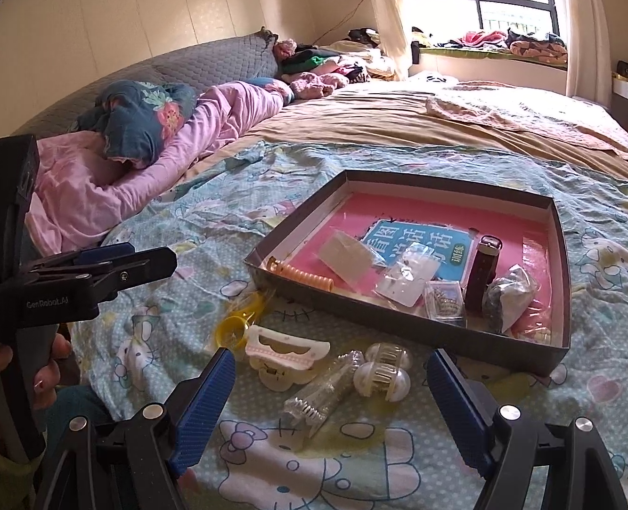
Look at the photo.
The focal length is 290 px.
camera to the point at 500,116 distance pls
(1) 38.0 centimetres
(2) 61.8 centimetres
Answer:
(2)
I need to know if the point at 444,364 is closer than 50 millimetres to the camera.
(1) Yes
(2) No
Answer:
(2)
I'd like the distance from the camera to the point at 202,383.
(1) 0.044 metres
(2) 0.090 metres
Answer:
(2)
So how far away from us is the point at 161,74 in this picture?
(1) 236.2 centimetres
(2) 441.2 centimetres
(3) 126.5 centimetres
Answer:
(3)
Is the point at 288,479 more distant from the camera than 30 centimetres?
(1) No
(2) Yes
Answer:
(1)
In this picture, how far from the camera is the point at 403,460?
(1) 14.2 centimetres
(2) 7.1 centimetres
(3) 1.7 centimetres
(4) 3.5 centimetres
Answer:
(1)
